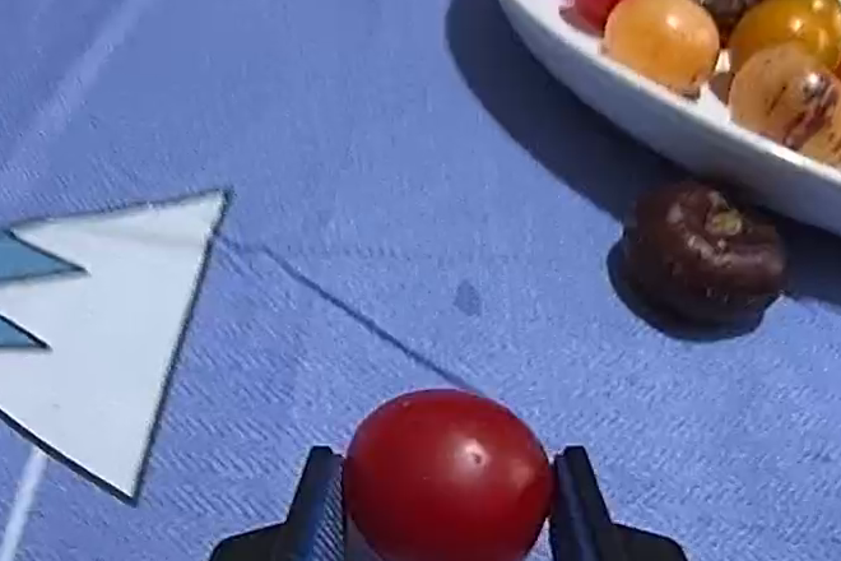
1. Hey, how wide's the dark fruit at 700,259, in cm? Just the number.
4.1
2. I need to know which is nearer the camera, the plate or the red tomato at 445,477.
red tomato
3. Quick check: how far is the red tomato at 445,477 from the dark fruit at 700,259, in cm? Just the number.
9.8
